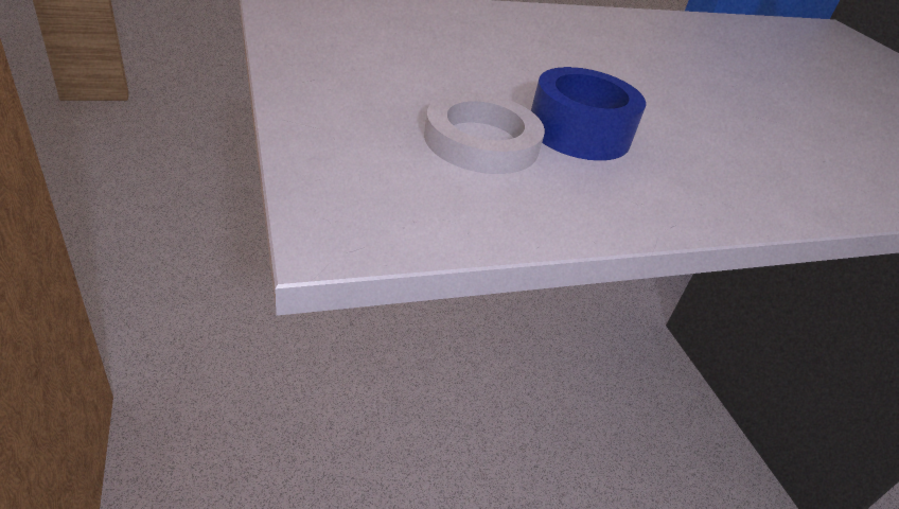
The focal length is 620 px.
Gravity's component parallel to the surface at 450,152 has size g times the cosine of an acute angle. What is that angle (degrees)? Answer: 0°.
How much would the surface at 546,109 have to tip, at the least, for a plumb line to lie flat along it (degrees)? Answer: 0°.
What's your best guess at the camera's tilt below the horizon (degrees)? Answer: 39°.
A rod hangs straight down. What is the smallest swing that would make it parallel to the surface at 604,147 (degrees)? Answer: 0°.
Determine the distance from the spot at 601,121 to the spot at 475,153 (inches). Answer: 5.1 in.
